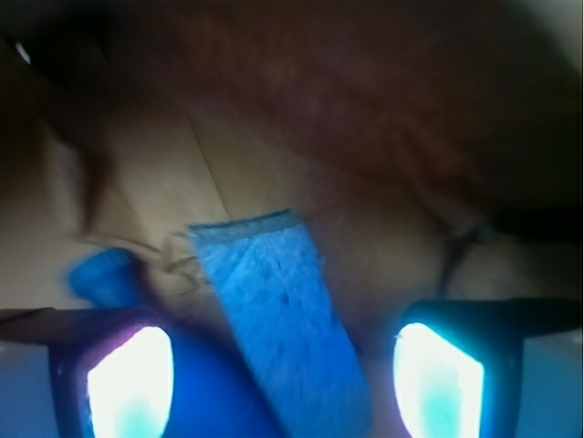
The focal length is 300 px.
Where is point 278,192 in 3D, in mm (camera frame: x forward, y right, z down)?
(102, 0, -11)

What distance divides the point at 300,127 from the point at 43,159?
0.285ft

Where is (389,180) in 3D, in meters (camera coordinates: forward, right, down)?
(0.110, 0.041, -0.016)

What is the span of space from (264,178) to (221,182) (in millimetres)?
14

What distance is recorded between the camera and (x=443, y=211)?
11.1 cm

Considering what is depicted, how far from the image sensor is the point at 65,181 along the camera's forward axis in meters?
0.093

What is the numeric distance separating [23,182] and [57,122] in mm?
23

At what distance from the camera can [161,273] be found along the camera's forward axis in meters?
0.093

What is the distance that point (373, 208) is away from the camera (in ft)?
0.350

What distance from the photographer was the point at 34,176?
92 millimetres

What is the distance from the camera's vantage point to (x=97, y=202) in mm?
93

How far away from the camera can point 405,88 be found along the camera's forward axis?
0.110m

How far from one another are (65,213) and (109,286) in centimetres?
2.7

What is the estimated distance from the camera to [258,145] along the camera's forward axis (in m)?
0.104

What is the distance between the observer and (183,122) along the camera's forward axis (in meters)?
0.102

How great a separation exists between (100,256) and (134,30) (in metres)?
0.078

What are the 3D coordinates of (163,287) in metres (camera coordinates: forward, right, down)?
(0.091, -0.035, 0.020)

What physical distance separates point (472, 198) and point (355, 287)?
0.060 metres
